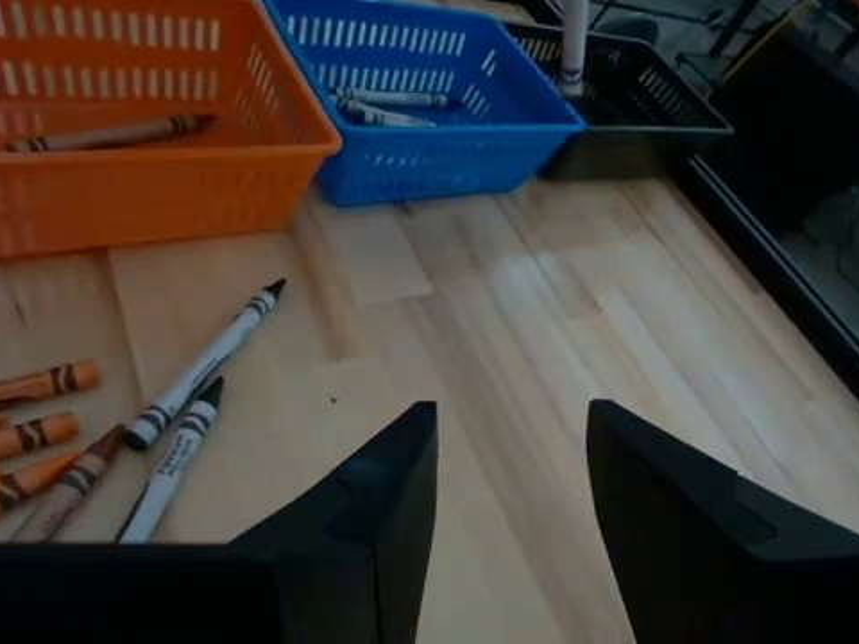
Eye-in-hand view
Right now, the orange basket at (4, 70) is 11 inches from the gripper tips.
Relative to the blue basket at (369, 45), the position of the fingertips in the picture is lower.
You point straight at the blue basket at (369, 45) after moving 2 inches left and 4 inches up.
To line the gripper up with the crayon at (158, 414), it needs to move 4 inches left.
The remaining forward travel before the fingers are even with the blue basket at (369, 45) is 11 inches.
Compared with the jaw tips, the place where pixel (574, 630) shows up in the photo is lower.
